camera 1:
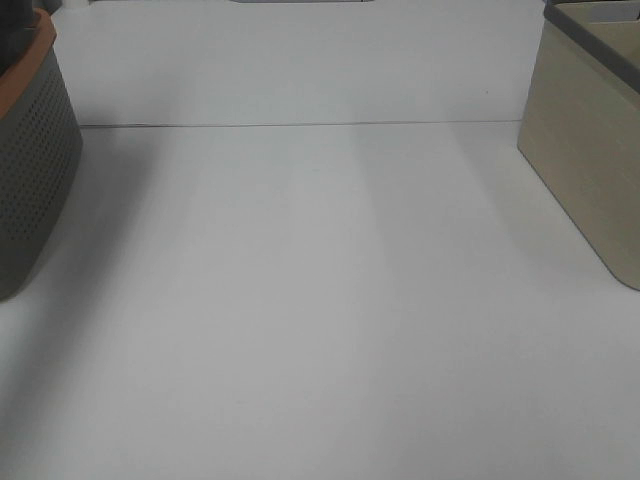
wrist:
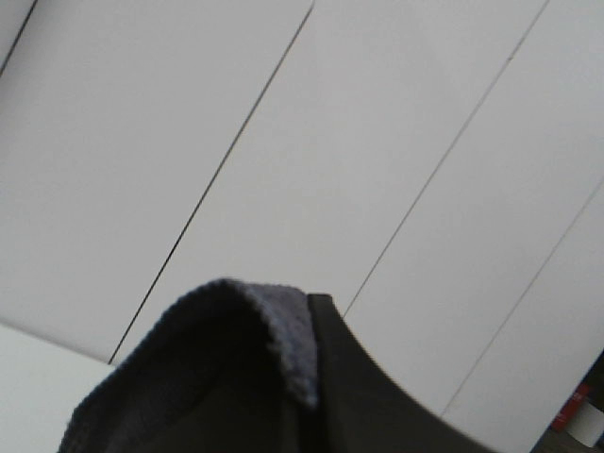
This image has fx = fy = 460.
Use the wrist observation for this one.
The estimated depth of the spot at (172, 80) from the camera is 83.5 cm.
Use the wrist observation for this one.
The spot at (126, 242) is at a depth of 90.6 cm.
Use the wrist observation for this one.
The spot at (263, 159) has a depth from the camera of 91.1 cm.
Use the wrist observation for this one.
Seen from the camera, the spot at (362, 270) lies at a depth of 103.3 cm.
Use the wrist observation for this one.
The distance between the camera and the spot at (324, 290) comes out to 102.8 cm.
